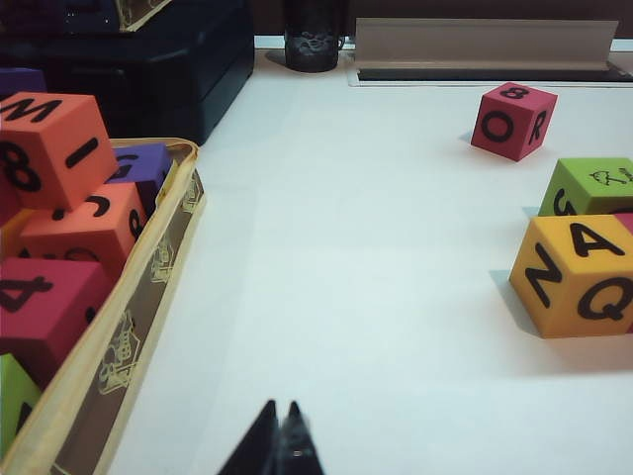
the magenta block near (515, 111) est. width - 6.6 centimeters.
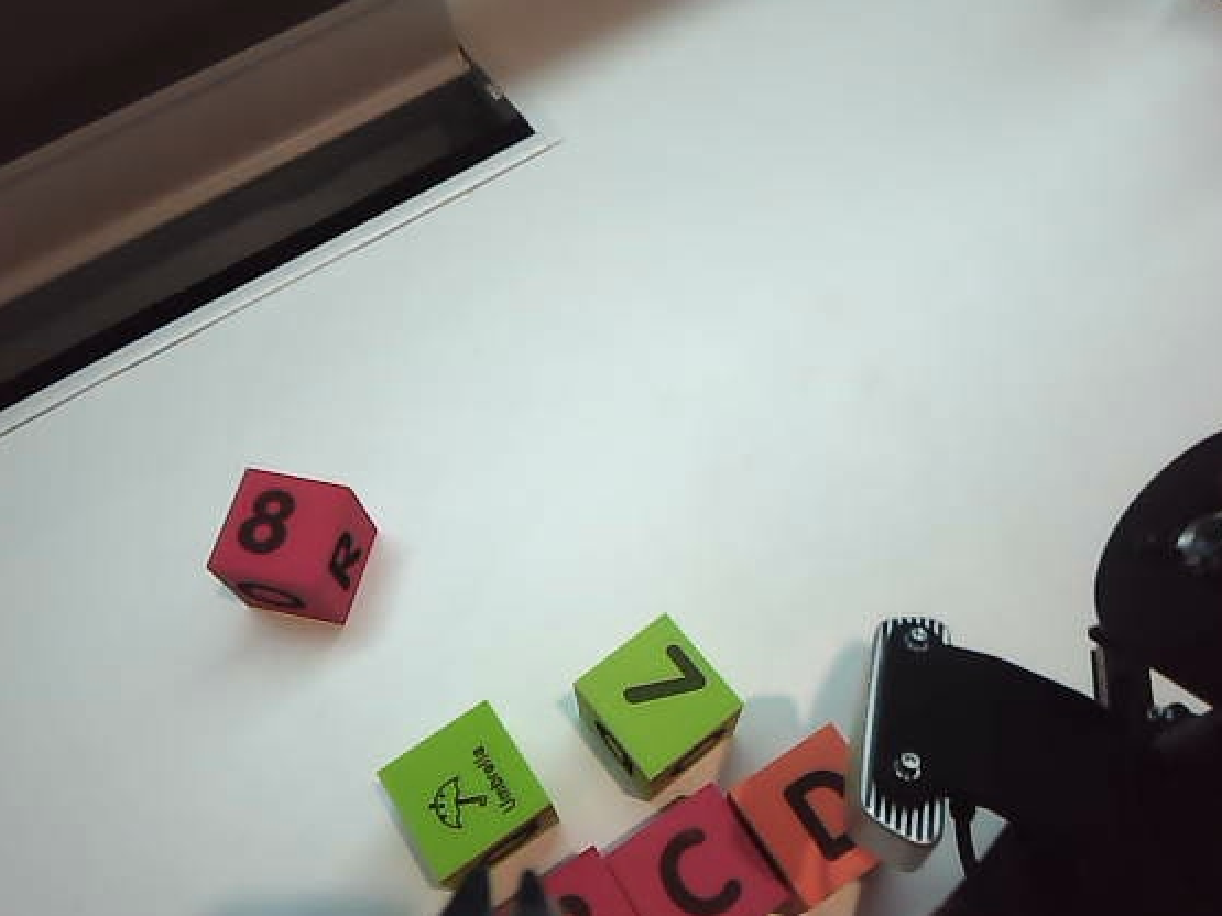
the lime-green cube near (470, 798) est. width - 5.2 centimeters.
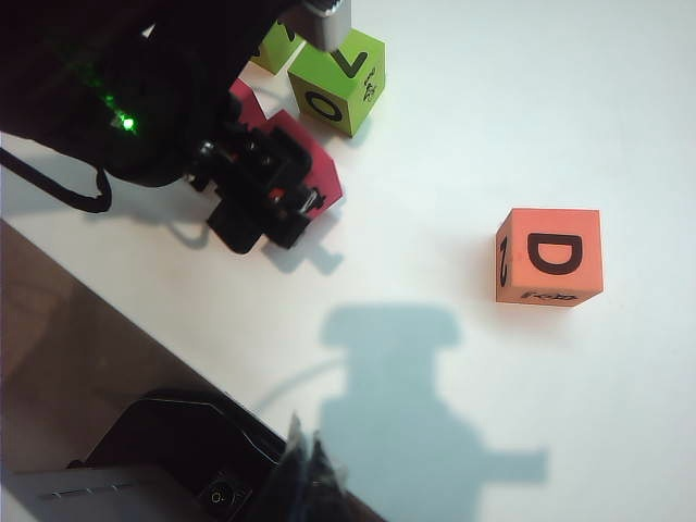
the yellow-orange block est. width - 6.3 centimeters.
